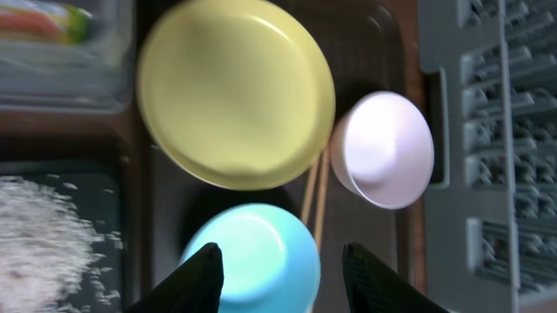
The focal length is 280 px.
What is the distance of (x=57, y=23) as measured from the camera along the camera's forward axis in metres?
0.21

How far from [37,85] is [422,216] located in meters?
0.42

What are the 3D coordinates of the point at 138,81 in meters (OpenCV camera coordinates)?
(-0.115, -0.062, 0.228)

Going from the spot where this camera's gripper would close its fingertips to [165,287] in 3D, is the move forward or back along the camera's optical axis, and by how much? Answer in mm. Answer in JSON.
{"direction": "back", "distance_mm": 29}

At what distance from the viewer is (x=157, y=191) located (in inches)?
9.75

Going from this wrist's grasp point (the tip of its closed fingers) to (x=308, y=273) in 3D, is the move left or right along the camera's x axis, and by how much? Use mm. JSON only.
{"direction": "right", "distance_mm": 26}

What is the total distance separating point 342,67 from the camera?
330 millimetres

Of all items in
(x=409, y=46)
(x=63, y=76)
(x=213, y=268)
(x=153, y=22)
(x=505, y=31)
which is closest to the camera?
(x=213, y=268)

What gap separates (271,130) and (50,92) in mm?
185

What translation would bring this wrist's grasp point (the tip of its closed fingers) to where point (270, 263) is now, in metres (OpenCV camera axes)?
(-0.010, 0.072, 0.186)

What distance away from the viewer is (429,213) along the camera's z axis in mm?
360

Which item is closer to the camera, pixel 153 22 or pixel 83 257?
pixel 83 257

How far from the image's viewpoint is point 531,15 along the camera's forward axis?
1.047 feet

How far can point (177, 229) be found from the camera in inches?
9.92

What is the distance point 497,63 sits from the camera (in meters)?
0.29

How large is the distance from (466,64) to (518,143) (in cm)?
19.5

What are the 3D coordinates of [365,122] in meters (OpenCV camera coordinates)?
(0.098, -0.040, 0.327)

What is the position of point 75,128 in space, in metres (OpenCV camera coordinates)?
(-0.167, -0.023, 0.228)

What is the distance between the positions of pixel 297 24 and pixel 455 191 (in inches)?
10.30

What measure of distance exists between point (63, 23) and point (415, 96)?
0.38m

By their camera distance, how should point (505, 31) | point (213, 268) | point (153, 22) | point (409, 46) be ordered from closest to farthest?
point (213, 268) → point (153, 22) → point (505, 31) → point (409, 46)

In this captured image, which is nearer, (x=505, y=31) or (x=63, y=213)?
(x=63, y=213)

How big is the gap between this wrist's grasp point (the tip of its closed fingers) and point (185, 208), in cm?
18.2

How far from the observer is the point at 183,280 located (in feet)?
0.23

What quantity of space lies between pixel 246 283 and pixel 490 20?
0.37m

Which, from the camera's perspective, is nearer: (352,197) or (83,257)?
(83,257)

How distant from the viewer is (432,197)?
358 millimetres
